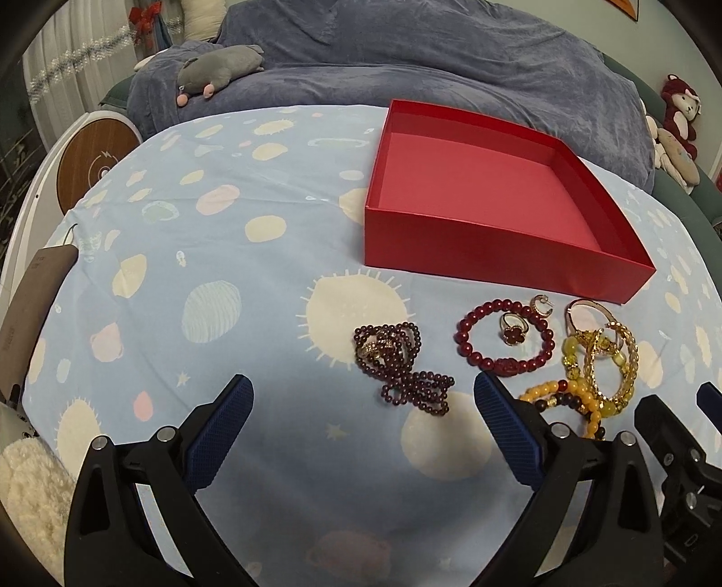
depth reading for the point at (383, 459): 0.116m.
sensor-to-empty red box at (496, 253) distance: 0.154m.
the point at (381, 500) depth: 0.103m.
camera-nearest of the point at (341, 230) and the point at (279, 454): The point at (279, 454).
